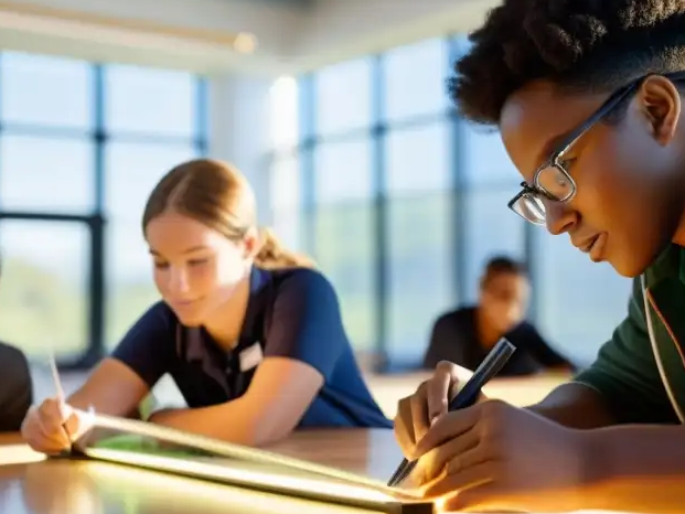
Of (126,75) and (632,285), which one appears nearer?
(632,285)

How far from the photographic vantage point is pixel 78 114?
10063 millimetres

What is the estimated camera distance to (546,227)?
45.2 inches

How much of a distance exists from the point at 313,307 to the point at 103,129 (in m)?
8.43

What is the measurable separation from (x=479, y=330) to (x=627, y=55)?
3.81m

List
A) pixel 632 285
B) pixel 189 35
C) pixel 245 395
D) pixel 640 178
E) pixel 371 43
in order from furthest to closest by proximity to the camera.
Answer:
pixel 371 43
pixel 189 35
pixel 245 395
pixel 632 285
pixel 640 178

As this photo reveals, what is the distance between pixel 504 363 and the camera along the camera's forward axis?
3.71ft

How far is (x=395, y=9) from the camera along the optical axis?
29.5 feet

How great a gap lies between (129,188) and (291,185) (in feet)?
5.33

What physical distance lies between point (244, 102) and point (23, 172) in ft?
7.34

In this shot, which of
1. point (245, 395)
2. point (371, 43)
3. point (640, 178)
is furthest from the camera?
point (371, 43)

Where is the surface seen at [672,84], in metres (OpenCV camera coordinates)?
(0.32, -0.17, 1.06)

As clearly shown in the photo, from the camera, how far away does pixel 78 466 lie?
1.40m

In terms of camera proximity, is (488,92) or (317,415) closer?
(488,92)

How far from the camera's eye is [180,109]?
426 inches

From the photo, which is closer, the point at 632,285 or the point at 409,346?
the point at 632,285

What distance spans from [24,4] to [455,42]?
3355 mm

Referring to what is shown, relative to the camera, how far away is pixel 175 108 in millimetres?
10796

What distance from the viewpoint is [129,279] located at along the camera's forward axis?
10.2 meters

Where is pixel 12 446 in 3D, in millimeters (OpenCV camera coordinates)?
(-482, 277, 1688)

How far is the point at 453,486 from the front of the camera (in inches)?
35.7

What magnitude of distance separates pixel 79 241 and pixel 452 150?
3470 mm

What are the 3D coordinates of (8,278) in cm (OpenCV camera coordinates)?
(-77, 5, 264)
